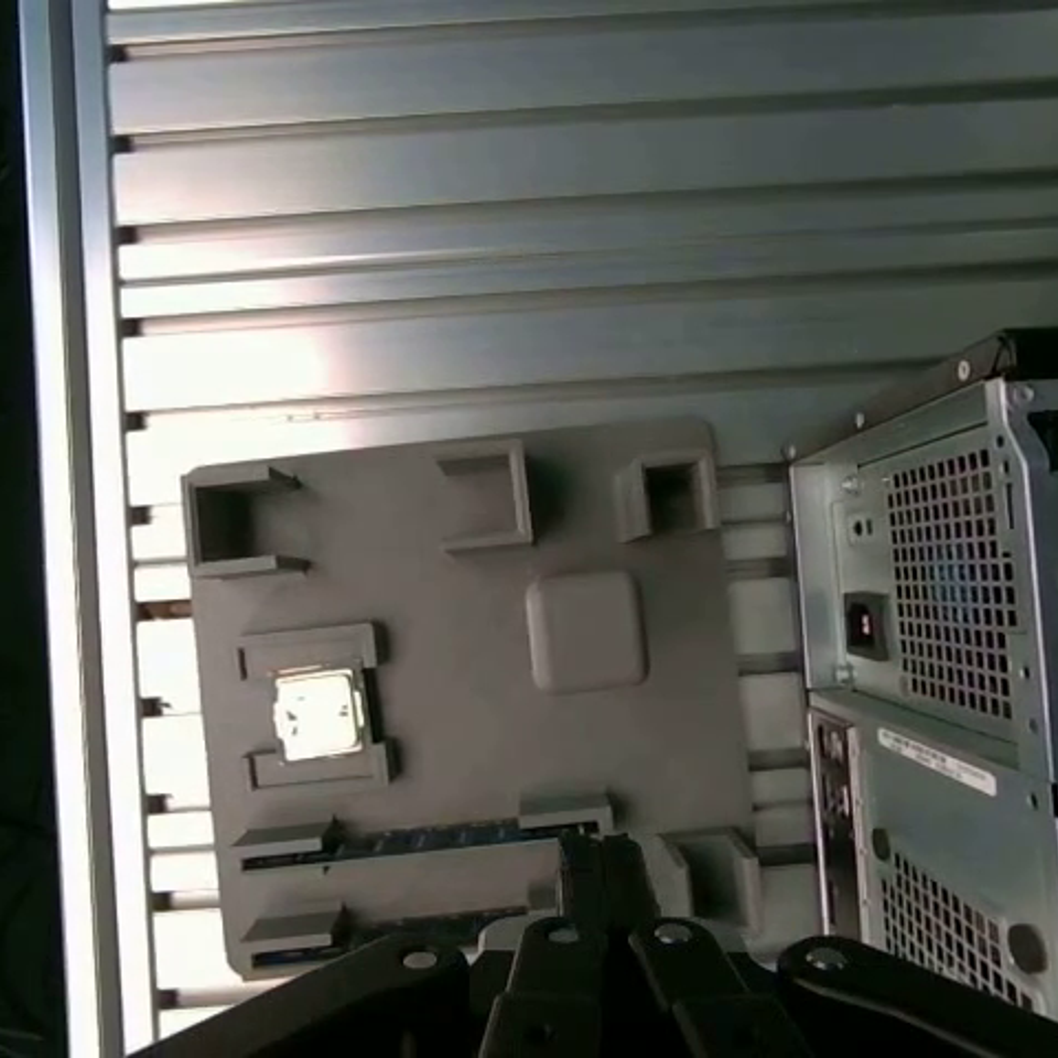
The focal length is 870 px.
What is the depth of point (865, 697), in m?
0.321
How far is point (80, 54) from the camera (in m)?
0.370
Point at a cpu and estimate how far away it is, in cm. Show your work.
Position in the image: (318, 713)
Endpoints: (273, 719), (365, 707)
Span in the image = √((365 − 273)² + (719 − 707)²) = 93 px
Physical span ≈ 3.6 cm
Depth = focal length × physical span ÷ span in the image = 870 × 3.6 ÷ 93 = 33.7 cm
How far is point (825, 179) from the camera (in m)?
0.372
